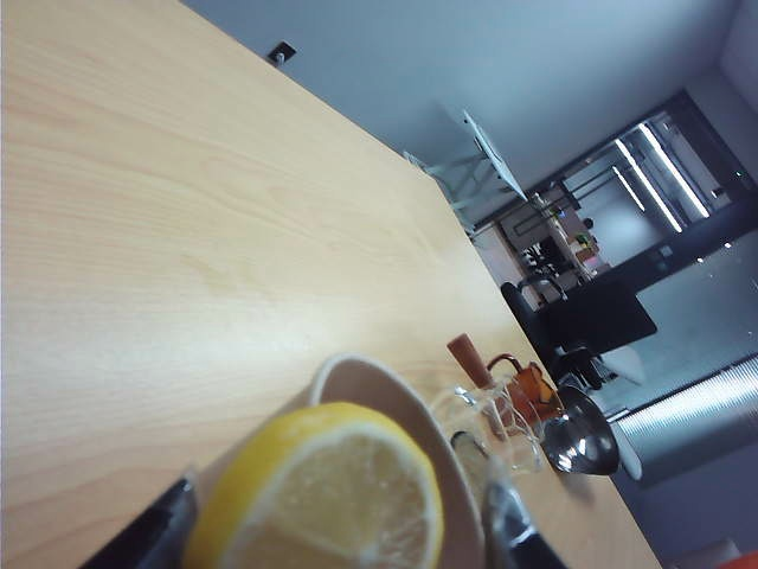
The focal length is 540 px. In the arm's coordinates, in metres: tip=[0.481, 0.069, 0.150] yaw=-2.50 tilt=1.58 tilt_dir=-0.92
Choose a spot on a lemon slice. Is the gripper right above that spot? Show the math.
Lemon slice: at (329, 488)
Where the gripper would land: (334, 502)
Error right in the image ≈ -0.002 m
Error up in the image ≈ 0.001 m
Image right, in the arm's axes = (cos(yaw), sin(yaw)) = (cos(-2.50), sin(-2.50)) = (-0.801, -0.598)
Image up, in the arm's axes = (-sin(yaw), cos(yaw)) = (0.598, -0.801)
Move = error right × image right + error up × image up = -0.002 × (-0.801, -0.598) + 0.001 × (0.598, -0.801) = (0.002, 0.000) m
Target = tip + move = (0.481, 0.069) + (0.002, 0.000) = (0.483, 0.069) m
Length of the move = √(0.002² + 0.000²) = 0.002 m
Lined up (within 0.02 m)? 0.002 < 0.02, so yes
